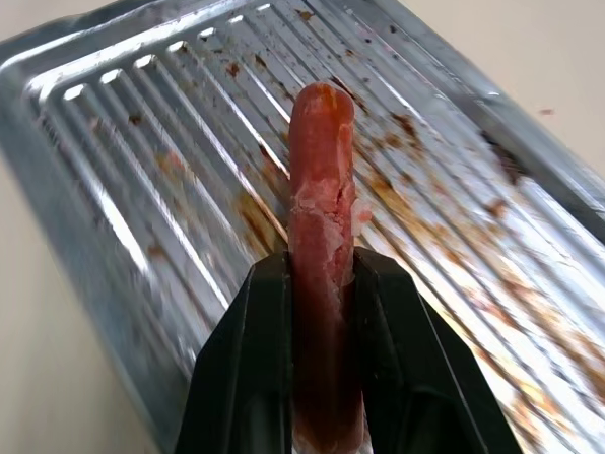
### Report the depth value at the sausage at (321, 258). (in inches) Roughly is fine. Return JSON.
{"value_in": 3}

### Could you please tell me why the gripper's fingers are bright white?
The gripper's fingers are actually black, not white.

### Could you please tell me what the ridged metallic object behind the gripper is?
A metal tray

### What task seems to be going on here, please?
The gripper seems to be picking up or placing a sausage over a metal tray.

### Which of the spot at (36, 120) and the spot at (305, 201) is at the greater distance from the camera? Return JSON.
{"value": "spot at (36, 120)"}

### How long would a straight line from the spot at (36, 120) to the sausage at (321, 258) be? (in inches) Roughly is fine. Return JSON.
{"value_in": 4}

